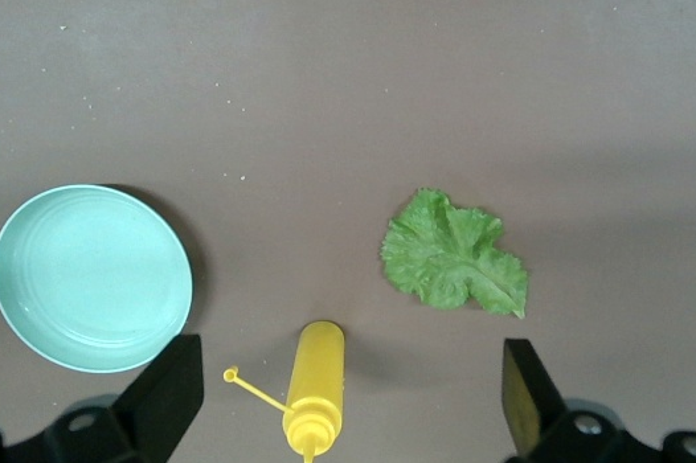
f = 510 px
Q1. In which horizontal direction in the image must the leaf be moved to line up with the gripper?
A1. left

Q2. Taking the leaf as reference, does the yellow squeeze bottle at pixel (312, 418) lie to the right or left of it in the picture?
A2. left

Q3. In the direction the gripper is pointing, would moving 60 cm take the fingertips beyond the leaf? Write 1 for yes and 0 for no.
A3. 1

